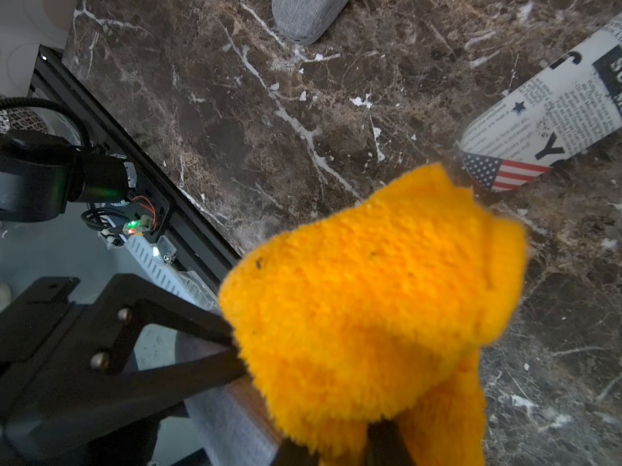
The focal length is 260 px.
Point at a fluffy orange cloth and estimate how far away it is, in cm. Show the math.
Position in the image: (364, 306)
Edges: (267, 403), (522, 281)
Size in the image = √((522 - 267)² + (403 - 281)²) = 283 px
Actual size ≈ 7.4 cm
Distance from the camera = focal length × actual size / size in the image = 260 × 7.4 / 283 = 6.8 cm
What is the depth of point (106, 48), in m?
0.40
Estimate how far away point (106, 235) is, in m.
0.42
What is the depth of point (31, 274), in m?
0.52
